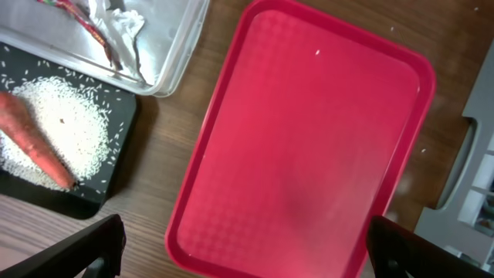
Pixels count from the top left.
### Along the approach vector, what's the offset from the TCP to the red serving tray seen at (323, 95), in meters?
Approximately 0.286 meters.

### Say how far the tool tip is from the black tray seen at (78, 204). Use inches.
Approximately 13.6 inches.

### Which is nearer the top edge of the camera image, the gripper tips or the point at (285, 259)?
The gripper tips.

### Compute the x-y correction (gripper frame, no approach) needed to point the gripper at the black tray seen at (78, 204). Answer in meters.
0.234 meters left, 0.160 meters down.

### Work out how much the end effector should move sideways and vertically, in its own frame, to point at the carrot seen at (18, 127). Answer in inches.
11.4 inches left, 2.0 inches down.

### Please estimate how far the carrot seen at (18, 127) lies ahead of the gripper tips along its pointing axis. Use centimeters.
Approximately 21.6 centimeters.

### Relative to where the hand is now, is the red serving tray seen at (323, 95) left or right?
Right.

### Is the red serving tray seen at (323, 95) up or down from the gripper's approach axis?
Down.

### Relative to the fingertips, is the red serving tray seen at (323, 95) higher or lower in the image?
Higher.

